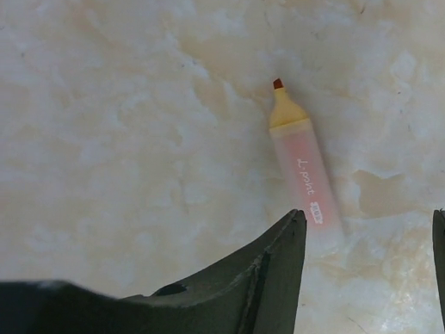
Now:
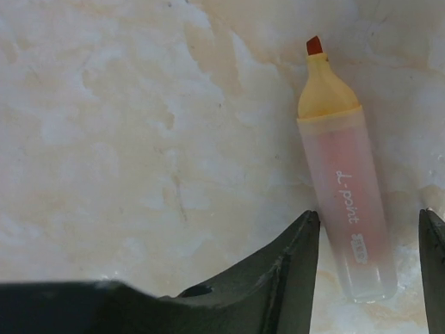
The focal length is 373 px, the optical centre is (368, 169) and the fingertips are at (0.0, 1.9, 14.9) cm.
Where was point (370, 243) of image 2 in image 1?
[323, 209]
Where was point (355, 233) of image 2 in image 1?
[313, 201]
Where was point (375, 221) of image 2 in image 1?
[326, 193]
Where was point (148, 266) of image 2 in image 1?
[155, 255]
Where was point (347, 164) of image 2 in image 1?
[304, 154]
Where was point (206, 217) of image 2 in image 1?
[203, 209]
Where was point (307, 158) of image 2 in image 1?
[276, 153]
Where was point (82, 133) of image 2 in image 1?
[112, 154]
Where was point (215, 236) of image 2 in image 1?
[209, 223]
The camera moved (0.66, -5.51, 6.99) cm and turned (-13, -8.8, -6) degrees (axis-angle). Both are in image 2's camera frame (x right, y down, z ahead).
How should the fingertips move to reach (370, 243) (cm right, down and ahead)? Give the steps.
In image 1: (323, 209)
Lens distortion: small
Without the rotation = (323, 209) rotated by (13, 8.8, 6) degrees = (381, 122)
Parallax in y = 122 - 243 = -121 px
Pixels from centre = 122 - 169 = -47 px
Depth = (focal length * move down - pixels from centre * move ahead) / parallax = (373 * (-5.51) - (-47) * 6.99) / (-121) = (-2055.23 - (-328.53)) / (-121) = -1726.7 / (-121) = 14.3 cm
Right of the camera = (x - centre x) * depth / focal length = (370 - 368) * 14.3 / 373 = 0.1 cm
Down from the camera = (y - centre y) * depth / focal length = (243 - 169) * 14.3 / 373 = 2.8 cm
From the fingertips = (right, down, depth) - fingertips = (0.1, 2.8, 14.3) - (0.0, 1.9, 14.9) = (0.1, 0.9, -0.6) cm
Between the fingers? yes
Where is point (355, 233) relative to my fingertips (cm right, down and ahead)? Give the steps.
In image 1: (313, 201)
Lens distortion: small
Without the rotation = (313, 201) rotated by (13, 8.8, 6) degrees = (372, 113)
Parallax in y = 113 - 233 = -120 px
Pixels from centre = 113 - 169 = -56 px
Depth = (focal length * move down - pixels from centre * move ahead) / parallax = (373 * (-5.51) - (-56) * 6.99) / (-120) = (-2055.23 - (-391.44)) / (-120) = -1663.79 / (-120) = 13.9 cm
Right of the camera = (x - centre x) * depth / focal length = (355 - 368) * 13.9 / 373 = -0.5 cm
Down from the camera = (y - centre y) * depth / focal length = (233 - 169) * 13.9 / 373 = 2.4 cm
From the fingertips = (right, down, depth) - fingertips = (-0.5, 2.4, 13.9) - (0.0, 1.9, 14.9) = (-0.5, 0.5, -1.0) cm
Between the fingers? yes
